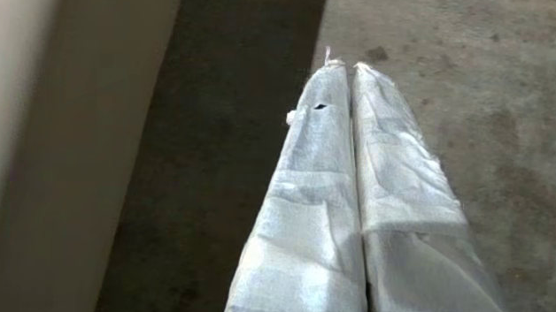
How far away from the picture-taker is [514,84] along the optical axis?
0.653 metres

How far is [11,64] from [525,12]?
2.001 ft

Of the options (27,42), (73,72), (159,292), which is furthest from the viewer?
(159,292)

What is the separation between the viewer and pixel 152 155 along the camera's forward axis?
0.637 meters

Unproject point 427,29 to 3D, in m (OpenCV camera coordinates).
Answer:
(0.175, -0.147, 0.657)

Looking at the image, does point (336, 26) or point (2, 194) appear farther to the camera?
point (336, 26)

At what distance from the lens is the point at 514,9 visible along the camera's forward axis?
2.168 ft

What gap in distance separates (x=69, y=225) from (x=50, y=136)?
0.083 m

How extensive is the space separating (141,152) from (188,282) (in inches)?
5.90

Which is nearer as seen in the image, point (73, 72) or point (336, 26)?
point (73, 72)

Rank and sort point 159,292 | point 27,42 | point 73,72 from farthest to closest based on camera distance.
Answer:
point 159,292, point 73,72, point 27,42

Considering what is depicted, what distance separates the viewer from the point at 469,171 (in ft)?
2.115

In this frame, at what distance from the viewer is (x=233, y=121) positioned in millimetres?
644

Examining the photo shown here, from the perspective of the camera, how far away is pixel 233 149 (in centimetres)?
64.2

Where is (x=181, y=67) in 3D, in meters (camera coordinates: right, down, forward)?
(-0.108, -0.100, 0.648)

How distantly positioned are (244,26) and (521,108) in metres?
0.333

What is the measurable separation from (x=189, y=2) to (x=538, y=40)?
411mm

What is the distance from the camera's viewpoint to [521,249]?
638mm

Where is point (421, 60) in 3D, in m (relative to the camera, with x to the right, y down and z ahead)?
(0.167, -0.110, 0.654)

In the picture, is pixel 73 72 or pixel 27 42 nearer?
pixel 27 42

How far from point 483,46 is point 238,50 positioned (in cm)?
28.6

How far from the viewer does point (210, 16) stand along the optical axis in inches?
25.73

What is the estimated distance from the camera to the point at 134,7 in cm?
33.8
